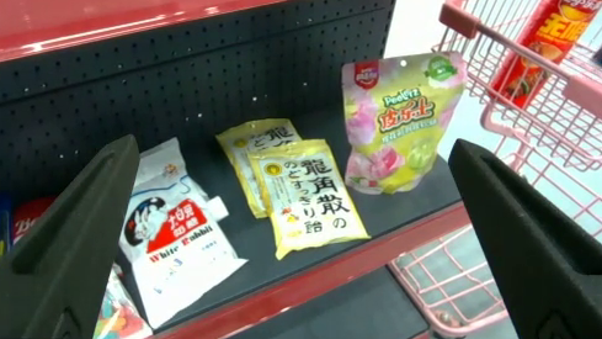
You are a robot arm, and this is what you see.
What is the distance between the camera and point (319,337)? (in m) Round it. approximately 0.85 m
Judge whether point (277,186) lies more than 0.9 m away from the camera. no
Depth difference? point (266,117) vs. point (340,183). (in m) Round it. approximately 0.10 m
